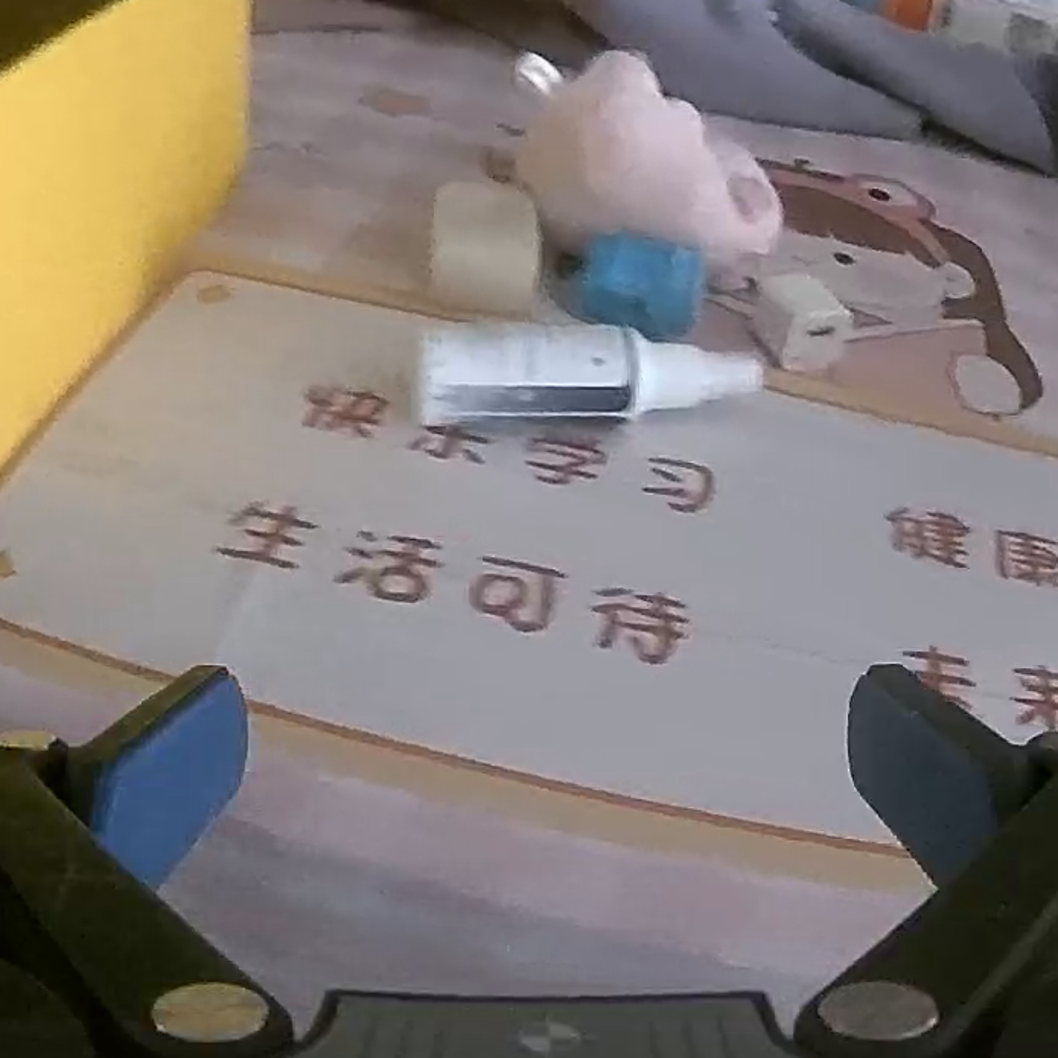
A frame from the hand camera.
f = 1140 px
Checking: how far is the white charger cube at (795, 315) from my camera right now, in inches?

16.5 in

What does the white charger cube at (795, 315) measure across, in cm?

3.9 cm

